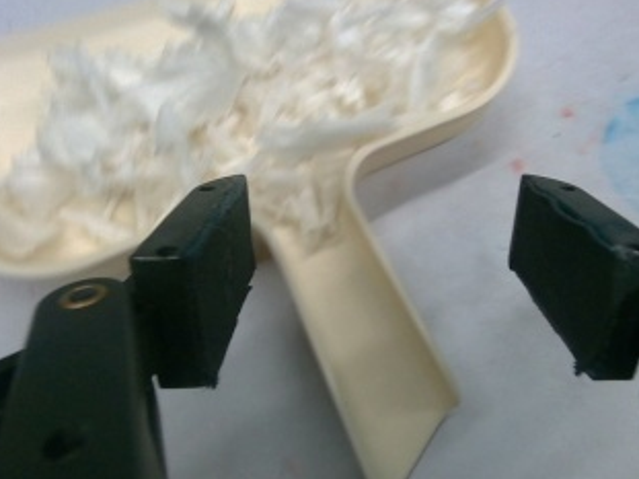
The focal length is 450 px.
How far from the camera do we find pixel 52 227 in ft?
0.46

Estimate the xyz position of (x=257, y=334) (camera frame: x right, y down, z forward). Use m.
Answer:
(-0.017, 0.026, 0.126)

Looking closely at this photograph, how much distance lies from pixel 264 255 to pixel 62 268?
5.5 cm

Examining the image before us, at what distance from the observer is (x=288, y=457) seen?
0.377 ft

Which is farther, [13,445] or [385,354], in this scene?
[385,354]

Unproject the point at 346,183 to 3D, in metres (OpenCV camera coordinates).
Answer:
(0.008, -0.015, 0.123)

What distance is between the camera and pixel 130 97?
0.13 metres

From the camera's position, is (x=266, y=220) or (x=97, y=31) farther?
(x=97, y=31)

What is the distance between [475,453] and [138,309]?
0.298 ft

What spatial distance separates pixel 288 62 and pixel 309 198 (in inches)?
1.61

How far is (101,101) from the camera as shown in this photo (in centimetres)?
12.6

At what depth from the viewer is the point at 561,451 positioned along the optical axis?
112mm

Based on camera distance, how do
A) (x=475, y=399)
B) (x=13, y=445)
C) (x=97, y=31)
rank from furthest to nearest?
(x=97, y=31) > (x=475, y=399) > (x=13, y=445)

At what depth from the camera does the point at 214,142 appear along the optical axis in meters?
0.14

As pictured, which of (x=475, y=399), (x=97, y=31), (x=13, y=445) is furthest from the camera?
(x=97, y=31)

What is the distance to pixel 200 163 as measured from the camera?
0.13 meters

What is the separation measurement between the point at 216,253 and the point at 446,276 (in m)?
0.07

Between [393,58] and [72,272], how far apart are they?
110mm

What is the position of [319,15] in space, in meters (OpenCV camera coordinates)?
(0.000, -0.066, 0.131)

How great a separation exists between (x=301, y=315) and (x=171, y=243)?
58 millimetres

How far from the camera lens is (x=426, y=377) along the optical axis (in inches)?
4.71

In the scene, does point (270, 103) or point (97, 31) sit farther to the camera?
point (97, 31)

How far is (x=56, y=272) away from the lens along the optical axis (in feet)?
0.42
